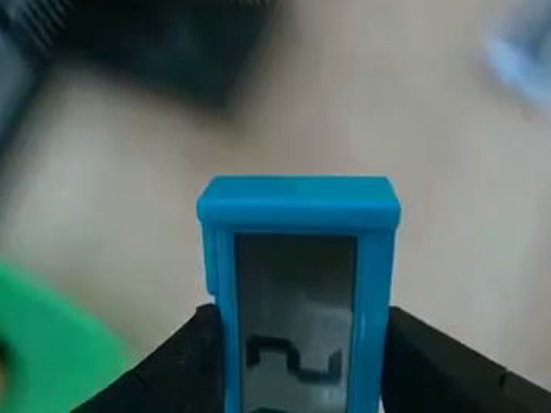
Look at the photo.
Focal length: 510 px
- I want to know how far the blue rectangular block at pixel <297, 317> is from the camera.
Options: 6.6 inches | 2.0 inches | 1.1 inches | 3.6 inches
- 3.6 inches
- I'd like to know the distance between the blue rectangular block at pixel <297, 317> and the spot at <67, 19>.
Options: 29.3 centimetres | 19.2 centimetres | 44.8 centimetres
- 29.3 centimetres
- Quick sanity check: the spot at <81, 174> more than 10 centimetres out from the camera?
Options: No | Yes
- Yes
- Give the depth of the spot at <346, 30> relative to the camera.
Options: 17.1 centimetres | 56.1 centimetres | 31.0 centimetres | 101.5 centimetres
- 31.0 centimetres
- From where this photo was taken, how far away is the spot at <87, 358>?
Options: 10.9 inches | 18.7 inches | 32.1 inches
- 10.9 inches
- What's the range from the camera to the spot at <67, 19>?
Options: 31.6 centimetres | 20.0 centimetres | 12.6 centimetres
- 31.6 centimetres
